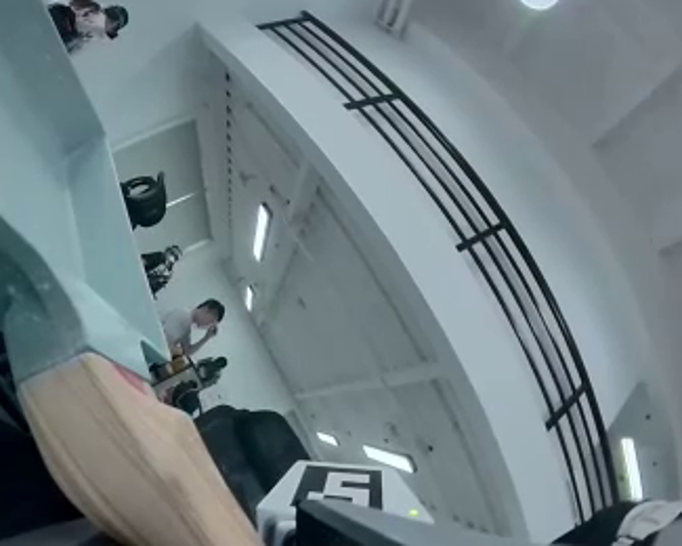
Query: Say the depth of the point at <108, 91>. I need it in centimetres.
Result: around 262.2 cm
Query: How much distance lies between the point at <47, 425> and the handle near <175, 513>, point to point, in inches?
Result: around 2.4 in
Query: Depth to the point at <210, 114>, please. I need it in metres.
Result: around 3.865 m
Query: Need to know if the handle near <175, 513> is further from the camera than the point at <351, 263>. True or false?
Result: false
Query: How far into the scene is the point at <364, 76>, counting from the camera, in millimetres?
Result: around 3255 mm
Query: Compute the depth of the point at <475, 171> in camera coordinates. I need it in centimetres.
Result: around 291.5 cm
